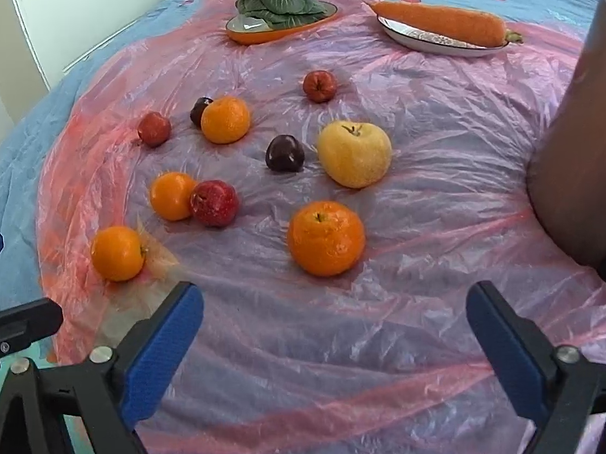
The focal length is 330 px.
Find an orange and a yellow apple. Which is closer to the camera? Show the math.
Orange: pixel (327, 238), depth ≈ 18.4 cm
Yellow apple: pixel (354, 154), depth ≈ 22.3 cm
Compare the depths: 18.4 < 22.3
Closer to the camera: orange
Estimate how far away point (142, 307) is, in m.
0.177
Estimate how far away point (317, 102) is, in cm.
30.9
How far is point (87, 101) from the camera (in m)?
0.342
